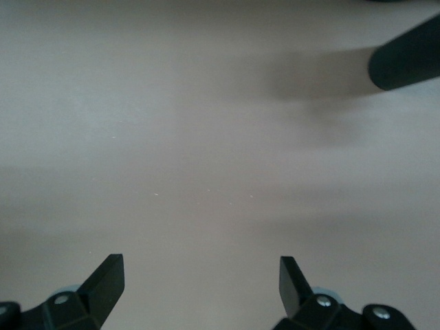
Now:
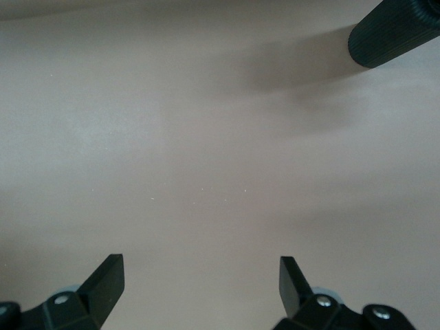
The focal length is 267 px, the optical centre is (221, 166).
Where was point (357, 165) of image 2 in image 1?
[362, 183]
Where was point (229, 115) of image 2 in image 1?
[245, 119]
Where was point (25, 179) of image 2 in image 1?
[20, 158]
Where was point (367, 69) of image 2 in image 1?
[383, 91]
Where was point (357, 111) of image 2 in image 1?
[368, 130]
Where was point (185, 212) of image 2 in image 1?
[188, 212]
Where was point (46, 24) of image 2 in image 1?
out of view
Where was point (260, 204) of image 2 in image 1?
[263, 211]
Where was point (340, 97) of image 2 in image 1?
[354, 115]
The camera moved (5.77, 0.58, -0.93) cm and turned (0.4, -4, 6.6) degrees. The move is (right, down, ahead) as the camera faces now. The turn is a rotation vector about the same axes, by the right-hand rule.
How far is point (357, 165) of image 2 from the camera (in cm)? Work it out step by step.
Match in image 1: (362, 183)
Lens distortion: small
Without the rotation = (362, 183) rotated by (-0.4, 4, -6.6) degrees = (388, 168)
Disparity in x = 388 - 357 = 31 px
Pixels from centre = 388 - 221 = 167 px
Depth = (focal length · move right - pixels from centre · move ahead) / disparity = (267 · 5.77 - 167 · (-0.93)) / 31 = (1540.59 - (-155.31)) / 31 = 1695.9 / 31 = 54.7 cm
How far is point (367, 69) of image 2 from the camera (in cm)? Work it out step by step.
Match in image 1: (383, 91)
Lens distortion: small
Without the rotation = (383, 91) rotated by (-0.4, 4, -6.6) degrees = (399, 70)
Disparity in x = 399 - 367 = 32 px
Pixels from centre = 399 - 221 = 178 px
Depth = (focal length · move right - pixels from centre · move ahead) / disparity = (267 · 5.77 - 178 · (-0.93)) / 32 = (1540.59 - (-165.54)) / 32 = 1706.13 / 32 = 53.3 cm
